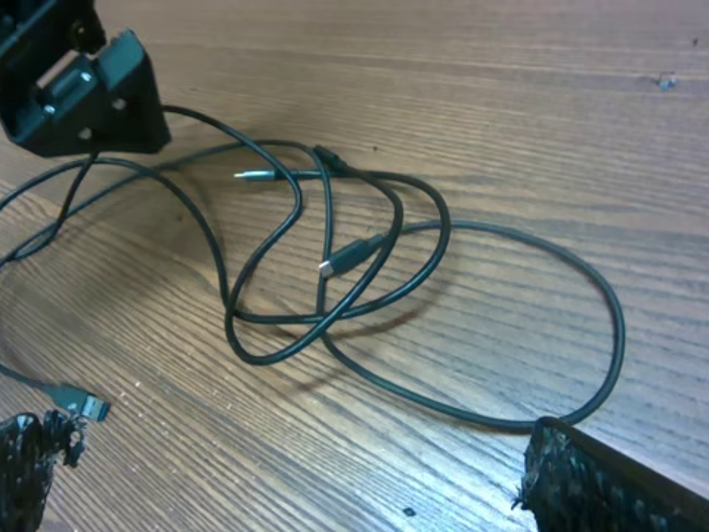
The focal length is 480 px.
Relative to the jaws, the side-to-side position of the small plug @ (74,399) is 13.8 cm to the left.
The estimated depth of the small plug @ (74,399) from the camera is 29.4 cm.
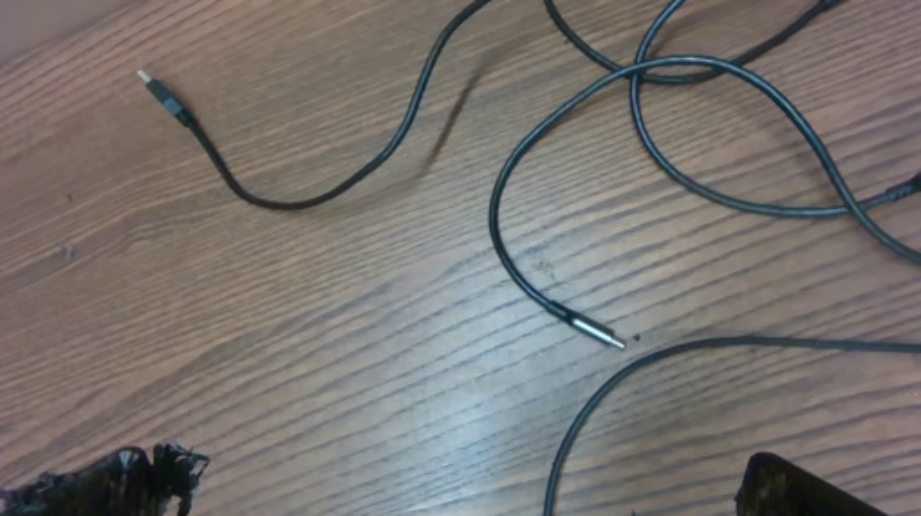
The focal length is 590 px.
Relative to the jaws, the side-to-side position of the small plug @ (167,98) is 18.9 cm to the left.
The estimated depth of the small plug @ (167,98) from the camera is 37.4 cm.
